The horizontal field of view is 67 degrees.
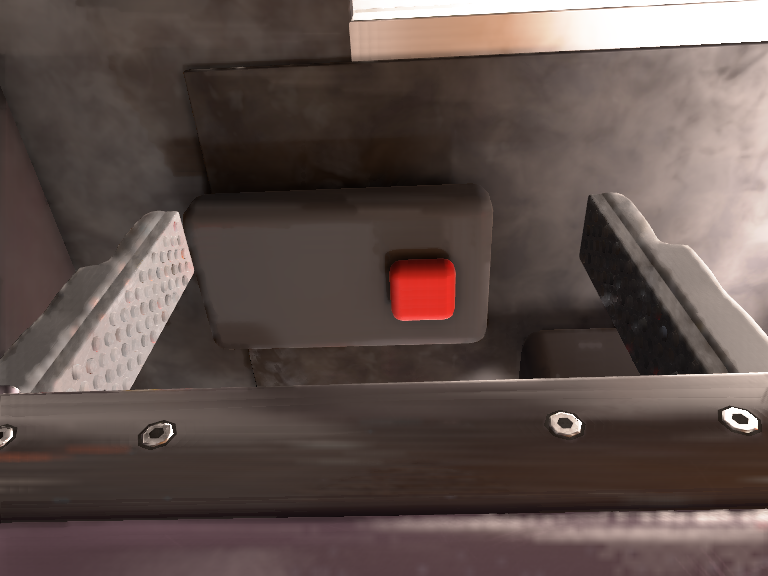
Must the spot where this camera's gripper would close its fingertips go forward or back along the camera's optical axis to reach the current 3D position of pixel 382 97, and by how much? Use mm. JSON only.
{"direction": "forward", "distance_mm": 317}

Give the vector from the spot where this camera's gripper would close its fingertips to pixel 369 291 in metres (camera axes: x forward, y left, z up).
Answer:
(0.343, 0.012, -0.018)

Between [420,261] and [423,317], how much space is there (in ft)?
0.16

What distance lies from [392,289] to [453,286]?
51mm

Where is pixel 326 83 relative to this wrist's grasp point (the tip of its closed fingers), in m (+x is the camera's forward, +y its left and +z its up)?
(0.312, 0.047, 0.152)

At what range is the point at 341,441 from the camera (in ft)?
0.23

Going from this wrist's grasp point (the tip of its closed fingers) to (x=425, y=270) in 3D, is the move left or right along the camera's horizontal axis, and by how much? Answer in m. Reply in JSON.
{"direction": "right", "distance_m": 0.034}

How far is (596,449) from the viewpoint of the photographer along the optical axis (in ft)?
0.22

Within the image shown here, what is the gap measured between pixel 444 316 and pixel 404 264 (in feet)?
0.19

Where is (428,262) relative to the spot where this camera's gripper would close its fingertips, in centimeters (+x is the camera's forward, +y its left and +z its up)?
(31.4, -3.7, 0.6)

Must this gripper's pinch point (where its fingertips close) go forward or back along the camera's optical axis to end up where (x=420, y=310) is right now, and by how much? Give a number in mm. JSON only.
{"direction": "forward", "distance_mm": 327}

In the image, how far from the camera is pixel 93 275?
0.429 ft

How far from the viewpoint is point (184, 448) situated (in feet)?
0.23

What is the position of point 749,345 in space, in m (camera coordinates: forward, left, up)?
(0.100, -0.063, -0.010)

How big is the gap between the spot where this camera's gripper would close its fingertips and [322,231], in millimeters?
317

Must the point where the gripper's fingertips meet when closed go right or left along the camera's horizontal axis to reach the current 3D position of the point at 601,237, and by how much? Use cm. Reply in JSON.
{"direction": "right", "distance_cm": 5.5}

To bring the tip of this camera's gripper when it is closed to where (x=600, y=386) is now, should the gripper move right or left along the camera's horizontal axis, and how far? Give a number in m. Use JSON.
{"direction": "right", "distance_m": 0.029}

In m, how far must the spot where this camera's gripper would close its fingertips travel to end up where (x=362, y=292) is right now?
0.34

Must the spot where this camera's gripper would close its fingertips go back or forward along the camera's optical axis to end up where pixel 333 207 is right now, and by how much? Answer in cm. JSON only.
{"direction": "forward", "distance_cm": 30.7}

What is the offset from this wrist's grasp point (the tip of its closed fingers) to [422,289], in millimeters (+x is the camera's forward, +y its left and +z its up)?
(315, -32, -16)
